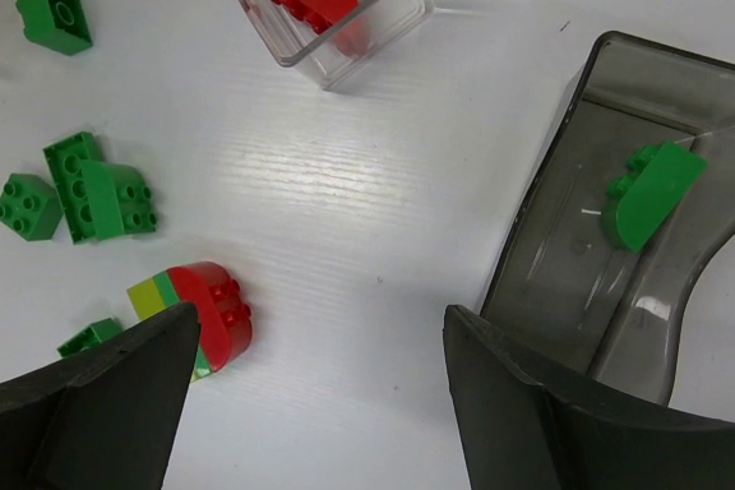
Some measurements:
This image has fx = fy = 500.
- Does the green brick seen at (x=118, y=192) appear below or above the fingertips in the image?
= above
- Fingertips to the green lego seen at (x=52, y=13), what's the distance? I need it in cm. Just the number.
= 26.2
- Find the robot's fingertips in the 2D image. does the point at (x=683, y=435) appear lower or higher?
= lower
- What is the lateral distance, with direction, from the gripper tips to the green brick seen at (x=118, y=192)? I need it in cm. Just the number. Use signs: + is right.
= -11.9
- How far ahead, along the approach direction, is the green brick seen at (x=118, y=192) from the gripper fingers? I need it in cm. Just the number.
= 12.5
